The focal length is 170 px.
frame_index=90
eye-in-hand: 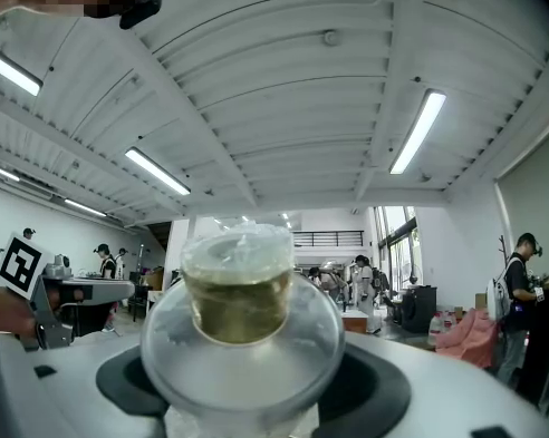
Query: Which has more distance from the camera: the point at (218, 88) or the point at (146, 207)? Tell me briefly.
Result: It's the point at (146, 207).
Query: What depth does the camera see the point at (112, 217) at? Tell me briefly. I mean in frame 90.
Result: 3.87 m from the camera.
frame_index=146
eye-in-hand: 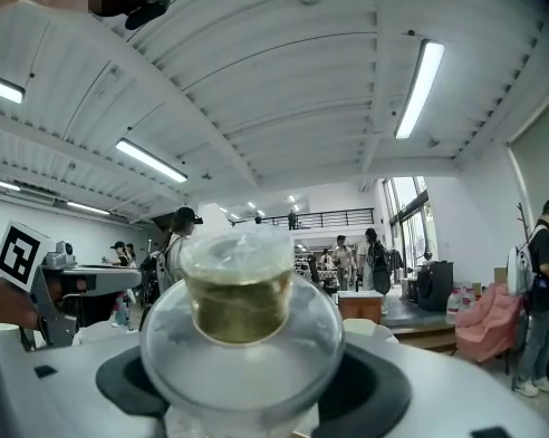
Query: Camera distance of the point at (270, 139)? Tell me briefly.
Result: Approximately 2.37 m.
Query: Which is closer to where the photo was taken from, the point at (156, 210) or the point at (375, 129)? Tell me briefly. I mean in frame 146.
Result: Should be the point at (375, 129).
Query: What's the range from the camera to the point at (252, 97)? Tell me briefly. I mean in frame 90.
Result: It's 1.55 m away.
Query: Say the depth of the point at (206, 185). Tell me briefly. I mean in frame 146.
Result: It's about 3.53 m away.
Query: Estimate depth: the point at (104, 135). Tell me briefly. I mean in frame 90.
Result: Around 1.55 m.
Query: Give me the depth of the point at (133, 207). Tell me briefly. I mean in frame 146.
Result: Around 3.89 m.
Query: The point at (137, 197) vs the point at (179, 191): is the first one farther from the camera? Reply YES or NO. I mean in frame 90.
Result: YES.
